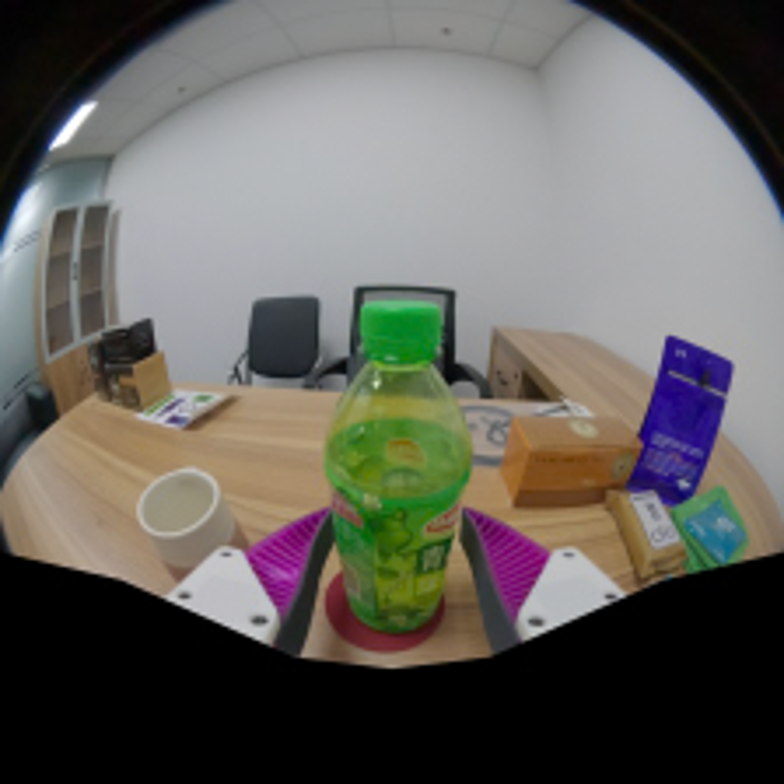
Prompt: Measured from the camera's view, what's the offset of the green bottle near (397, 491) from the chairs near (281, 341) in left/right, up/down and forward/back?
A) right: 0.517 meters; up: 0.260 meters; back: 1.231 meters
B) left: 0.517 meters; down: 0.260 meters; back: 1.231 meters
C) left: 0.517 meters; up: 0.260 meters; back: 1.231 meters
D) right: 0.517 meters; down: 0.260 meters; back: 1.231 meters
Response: D

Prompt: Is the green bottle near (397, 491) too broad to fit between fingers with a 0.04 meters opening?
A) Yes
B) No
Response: A

